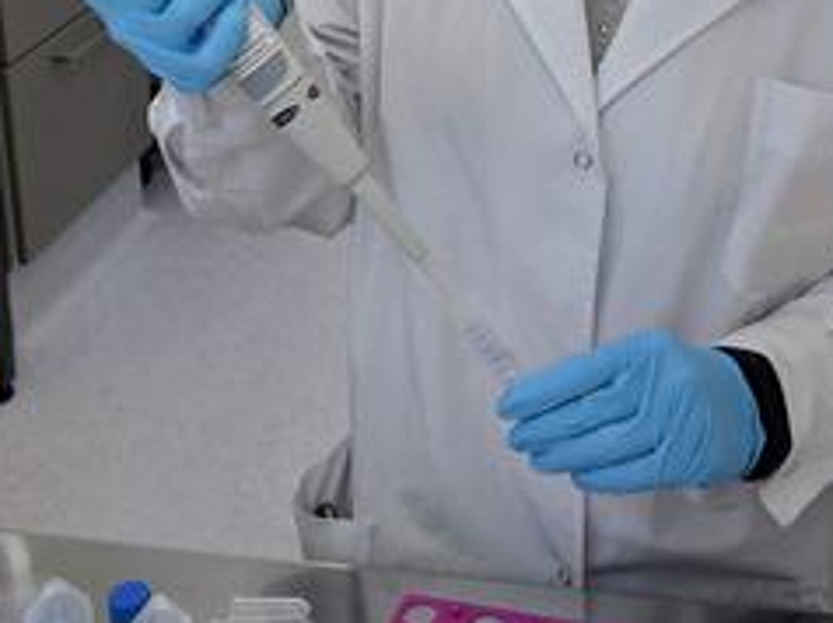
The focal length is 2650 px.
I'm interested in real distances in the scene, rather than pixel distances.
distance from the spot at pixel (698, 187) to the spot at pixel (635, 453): 0.20 m
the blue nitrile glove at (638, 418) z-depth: 1.25 m
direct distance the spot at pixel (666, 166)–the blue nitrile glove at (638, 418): 0.20 m
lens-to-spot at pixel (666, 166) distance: 1.41 m
